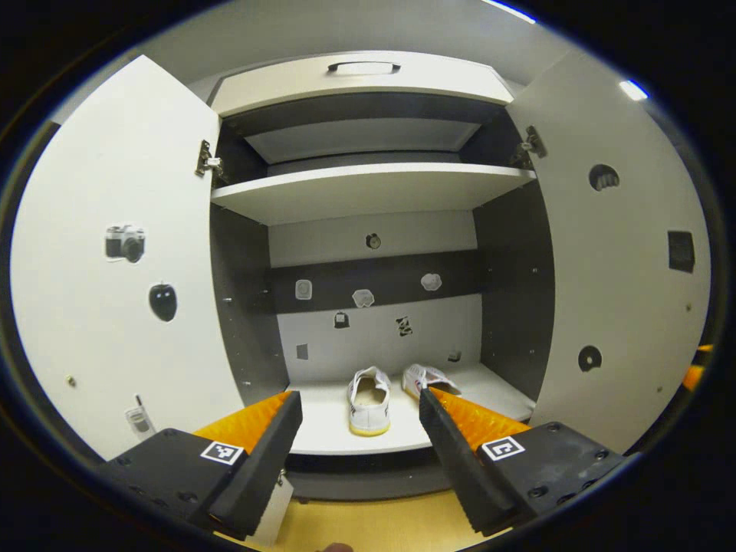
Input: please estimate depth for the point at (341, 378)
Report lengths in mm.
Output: 538
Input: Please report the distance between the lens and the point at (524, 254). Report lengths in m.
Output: 0.360
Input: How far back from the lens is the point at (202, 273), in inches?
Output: 9.6
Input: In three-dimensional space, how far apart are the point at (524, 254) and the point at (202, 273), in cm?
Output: 48.1
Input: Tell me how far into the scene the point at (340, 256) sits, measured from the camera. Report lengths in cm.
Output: 54.1
